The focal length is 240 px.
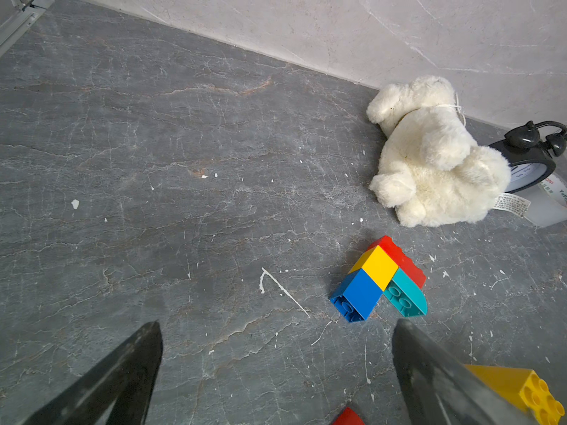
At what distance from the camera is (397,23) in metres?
0.42

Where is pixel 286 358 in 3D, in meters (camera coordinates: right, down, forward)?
(0.002, 0.132, 0.236)

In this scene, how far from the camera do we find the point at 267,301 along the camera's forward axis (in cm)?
25.3

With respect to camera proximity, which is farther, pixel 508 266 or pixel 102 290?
pixel 508 266

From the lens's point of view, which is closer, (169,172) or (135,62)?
(169,172)

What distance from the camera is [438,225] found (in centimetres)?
34.8

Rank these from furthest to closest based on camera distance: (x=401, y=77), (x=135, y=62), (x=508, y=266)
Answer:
(x=401, y=77), (x=508, y=266), (x=135, y=62)

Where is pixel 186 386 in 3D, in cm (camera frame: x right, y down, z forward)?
(-8.3, 13.8, 20.5)

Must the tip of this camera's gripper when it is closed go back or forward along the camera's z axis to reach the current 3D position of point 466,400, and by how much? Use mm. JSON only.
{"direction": "back", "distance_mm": 33}

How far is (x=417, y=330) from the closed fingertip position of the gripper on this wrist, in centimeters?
5.2

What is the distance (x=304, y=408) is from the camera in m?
0.22

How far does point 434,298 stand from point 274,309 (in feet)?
0.70

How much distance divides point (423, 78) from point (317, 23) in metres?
0.21

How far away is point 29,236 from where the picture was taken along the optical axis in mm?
214

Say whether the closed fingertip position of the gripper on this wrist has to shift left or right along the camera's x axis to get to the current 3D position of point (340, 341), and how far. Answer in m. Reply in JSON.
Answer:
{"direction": "right", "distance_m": 0.062}

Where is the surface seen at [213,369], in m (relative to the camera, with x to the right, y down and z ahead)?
(-0.063, 0.130, 0.215)

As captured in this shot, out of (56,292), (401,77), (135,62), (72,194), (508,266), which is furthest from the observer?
(401,77)

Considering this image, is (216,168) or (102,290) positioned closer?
(102,290)

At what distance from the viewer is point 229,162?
1.020 ft

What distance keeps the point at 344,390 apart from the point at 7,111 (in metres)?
0.46

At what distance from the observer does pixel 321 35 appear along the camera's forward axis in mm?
435

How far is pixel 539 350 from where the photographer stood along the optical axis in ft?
1.08

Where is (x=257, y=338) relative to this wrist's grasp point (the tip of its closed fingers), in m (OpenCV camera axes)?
(-0.023, 0.068, 0.138)

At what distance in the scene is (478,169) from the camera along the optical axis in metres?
0.27

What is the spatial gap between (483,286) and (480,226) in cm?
10.1

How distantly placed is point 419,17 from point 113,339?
605mm

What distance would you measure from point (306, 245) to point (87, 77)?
355mm
